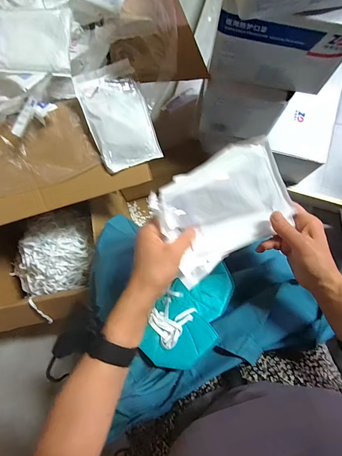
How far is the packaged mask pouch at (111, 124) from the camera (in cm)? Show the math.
Endpoints: (99, 68), (135, 165)
Actual size ≈ 21.3 cm
Size in the image = √((135 - 99)² + (165 - 68)²) = 103 px
Focal length ≈ 280 px
Depth = focal length × actual size / size in the image = 280 × 21.3 / 103 = 57.9 cm
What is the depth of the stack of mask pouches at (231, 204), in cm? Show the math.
Endpoints: (165, 238), (279, 172)
Actual size ≈ 18.7 cm
Size in the image = √((279 - 165)² + (238 - 172)²) = 132 px
Depth = focal length × actual size / size in the image = 280 × 18.7 / 132 = 39.7 cm
